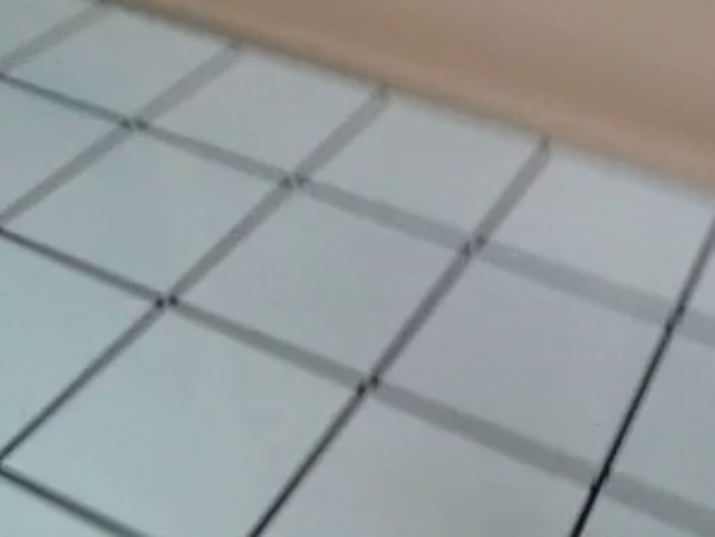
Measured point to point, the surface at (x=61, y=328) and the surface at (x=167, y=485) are 97 mm apart.
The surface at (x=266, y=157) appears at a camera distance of 502 mm.
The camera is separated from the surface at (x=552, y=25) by 515 mm.
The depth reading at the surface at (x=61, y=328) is 411 mm.
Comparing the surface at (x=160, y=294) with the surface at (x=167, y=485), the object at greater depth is the surface at (x=160, y=294).
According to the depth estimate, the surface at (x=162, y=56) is 579 mm from the camera.
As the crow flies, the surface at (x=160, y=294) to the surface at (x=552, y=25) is 255 mm.
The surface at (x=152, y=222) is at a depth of 464 mm.
